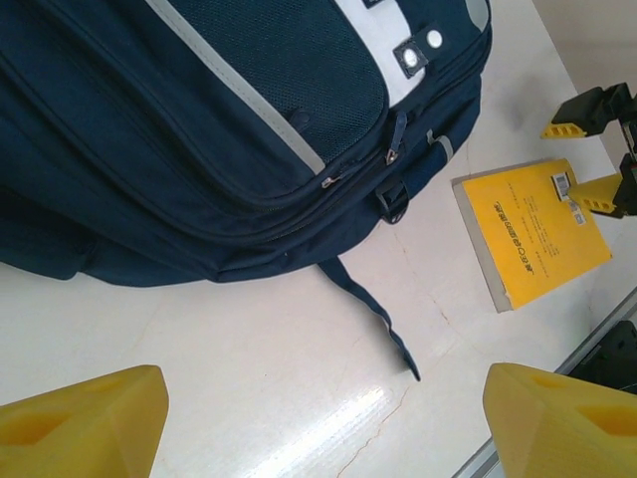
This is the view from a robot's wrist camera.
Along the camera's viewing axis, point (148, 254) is 0.22 metres out.
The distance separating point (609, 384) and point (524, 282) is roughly 0.15 metres.
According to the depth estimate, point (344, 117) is 0.26 metres from the camera.
